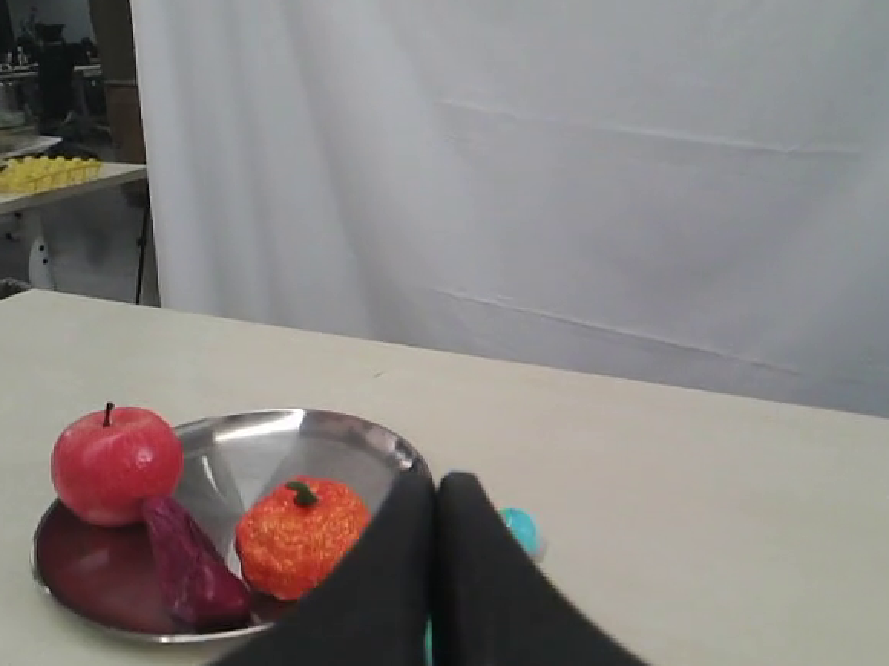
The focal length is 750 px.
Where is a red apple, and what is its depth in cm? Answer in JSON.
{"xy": [118, 458], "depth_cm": 48.9}
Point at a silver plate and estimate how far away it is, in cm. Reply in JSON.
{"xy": [94, 570], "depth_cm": 47.2}
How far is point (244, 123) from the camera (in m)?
1.230
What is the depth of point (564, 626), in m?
0.074
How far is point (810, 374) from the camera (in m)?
0.999
